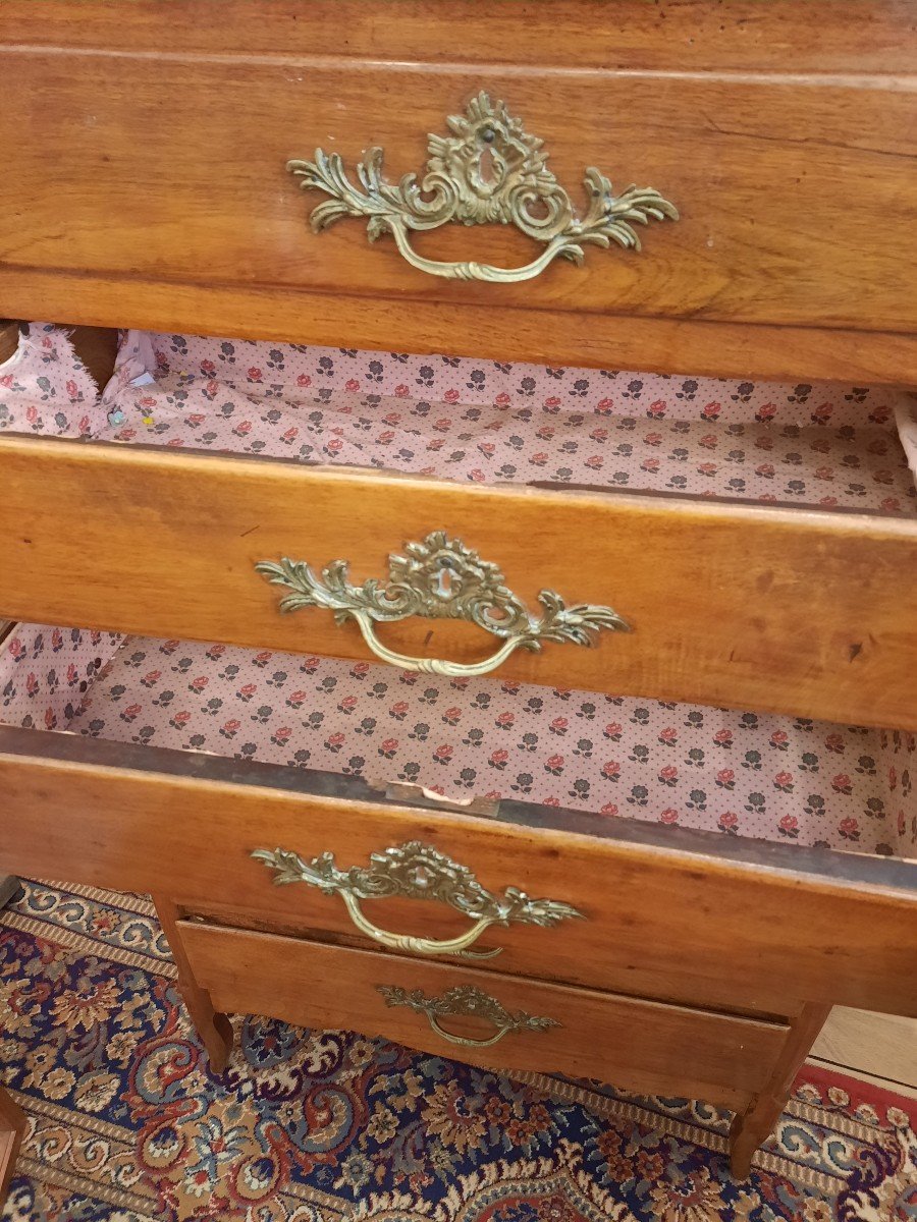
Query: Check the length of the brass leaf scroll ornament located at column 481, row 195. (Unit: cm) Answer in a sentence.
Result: It measures roughly 17.3 cm.
